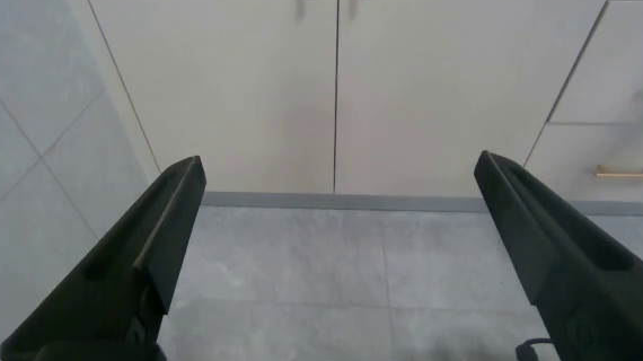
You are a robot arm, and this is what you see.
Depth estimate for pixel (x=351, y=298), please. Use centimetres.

81.0 centimetres

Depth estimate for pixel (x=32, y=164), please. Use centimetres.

52.5 centimetres

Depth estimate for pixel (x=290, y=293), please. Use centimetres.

81.9 centimetres

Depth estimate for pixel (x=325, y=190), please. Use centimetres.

86.7 centimetres

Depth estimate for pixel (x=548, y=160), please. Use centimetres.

77.5 centimetres

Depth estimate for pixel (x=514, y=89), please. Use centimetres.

66.3 centimetres

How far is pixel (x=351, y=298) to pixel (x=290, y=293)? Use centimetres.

13.6 centimetres

